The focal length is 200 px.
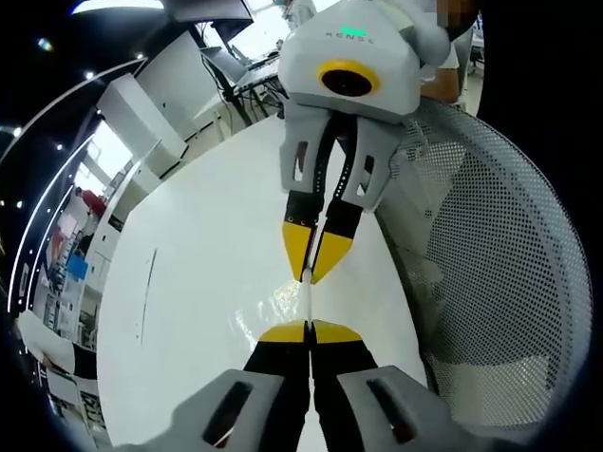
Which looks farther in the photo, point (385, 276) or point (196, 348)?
point (196, 348)

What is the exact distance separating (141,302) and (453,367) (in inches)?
26.87

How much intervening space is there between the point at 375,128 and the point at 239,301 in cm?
29.6

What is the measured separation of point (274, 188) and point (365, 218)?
20.3 centimetres

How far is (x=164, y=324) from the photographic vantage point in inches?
12.98

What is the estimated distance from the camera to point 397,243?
0.874 feet

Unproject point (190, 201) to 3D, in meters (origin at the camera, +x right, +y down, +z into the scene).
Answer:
(-0.343, -0.075, 0.553)

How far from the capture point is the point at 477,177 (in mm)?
142

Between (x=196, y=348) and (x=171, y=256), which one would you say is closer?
(x=196, y=348)

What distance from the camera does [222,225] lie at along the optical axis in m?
0.417

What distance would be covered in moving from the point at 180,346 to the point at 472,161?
523mm

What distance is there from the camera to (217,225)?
424 millimetres

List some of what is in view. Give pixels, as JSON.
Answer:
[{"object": "clear plastic zip bag", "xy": [303, 300]}, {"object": "white mesh chair", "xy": [500, 283]}]

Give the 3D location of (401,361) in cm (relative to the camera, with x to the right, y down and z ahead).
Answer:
(11.0, 15.1, 16.8)

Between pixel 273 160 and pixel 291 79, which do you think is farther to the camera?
pixel 273 160

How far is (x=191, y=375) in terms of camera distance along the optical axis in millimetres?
243

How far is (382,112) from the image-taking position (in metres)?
0.096

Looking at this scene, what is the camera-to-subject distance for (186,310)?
1.069 feet
